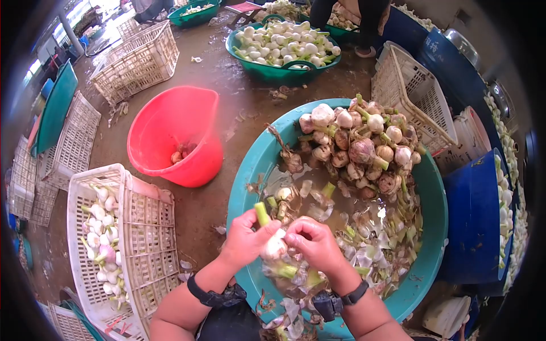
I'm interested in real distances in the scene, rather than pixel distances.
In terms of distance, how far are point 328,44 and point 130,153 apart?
93.7 cm

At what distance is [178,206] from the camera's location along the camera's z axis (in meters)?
0.564

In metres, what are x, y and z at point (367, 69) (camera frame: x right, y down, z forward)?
(0.688, -0.733, 0.932)

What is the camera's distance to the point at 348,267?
0.234 meters

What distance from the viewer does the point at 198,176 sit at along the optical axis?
47.2cm

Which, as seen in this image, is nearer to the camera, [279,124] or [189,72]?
[279,124]

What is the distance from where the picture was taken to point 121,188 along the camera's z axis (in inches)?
11.52

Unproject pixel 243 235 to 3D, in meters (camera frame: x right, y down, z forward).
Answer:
(-0.041, 0.098, 0.259)

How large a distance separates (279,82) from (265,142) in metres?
0.428

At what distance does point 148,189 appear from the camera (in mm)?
421

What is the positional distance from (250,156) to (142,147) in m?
0.348

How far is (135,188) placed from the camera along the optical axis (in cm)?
35.4

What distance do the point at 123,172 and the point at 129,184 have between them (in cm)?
4.2

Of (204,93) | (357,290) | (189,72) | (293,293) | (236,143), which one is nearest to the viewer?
(357,290)

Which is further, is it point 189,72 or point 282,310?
point 189,72

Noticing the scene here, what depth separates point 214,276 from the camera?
0.744ft

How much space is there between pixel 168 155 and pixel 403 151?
75.5 centimetres

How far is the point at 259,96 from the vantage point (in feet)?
2.421

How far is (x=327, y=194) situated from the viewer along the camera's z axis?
1.619 ft

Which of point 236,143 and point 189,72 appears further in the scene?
point 189,72

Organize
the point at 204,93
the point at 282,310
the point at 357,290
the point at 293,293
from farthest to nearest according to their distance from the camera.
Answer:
the point at 204,93 → the point at 293,293 → the point at 282,310 → the point at 357,290

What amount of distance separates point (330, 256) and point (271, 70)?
26.17 inches

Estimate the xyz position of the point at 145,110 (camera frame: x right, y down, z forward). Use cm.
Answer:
(-37.1, -18.4, 39.6)
